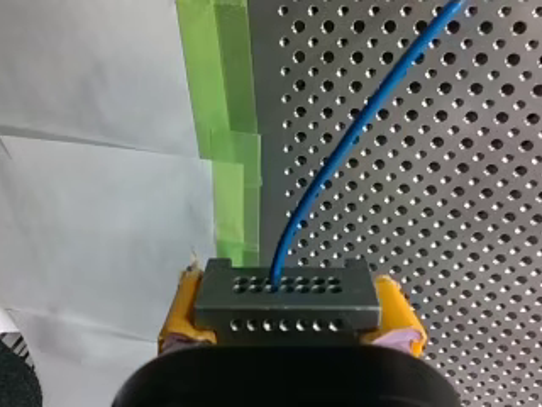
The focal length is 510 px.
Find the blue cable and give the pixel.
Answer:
(359, 128)

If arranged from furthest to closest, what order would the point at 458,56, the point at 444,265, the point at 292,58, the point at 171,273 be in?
1. the point at 171,273
2. the point at 444,265
3. the point at 292,58
4. the point at 458,56

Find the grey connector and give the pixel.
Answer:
(287, 297)

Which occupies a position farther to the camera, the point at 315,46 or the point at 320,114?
the point at 320,114

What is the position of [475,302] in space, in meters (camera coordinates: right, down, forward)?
(0.179, 0.087, 0.442)

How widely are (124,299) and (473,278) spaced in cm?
34.6

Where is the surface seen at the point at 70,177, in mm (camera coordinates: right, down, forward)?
(-180, -23, 464)

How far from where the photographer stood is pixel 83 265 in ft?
1.73

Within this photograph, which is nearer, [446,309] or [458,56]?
[458,56]

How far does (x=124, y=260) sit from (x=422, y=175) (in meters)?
0.30

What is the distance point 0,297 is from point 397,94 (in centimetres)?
50.9

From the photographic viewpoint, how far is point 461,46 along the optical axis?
0.34 metres

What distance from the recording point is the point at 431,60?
0.34 meters

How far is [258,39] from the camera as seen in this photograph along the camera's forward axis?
35.9cm

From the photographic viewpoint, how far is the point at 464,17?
32.6 cm

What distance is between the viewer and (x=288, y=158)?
0.40m

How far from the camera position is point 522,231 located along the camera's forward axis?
15.57 inches

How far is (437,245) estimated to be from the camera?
41.9 cm

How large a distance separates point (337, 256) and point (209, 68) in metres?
0.19
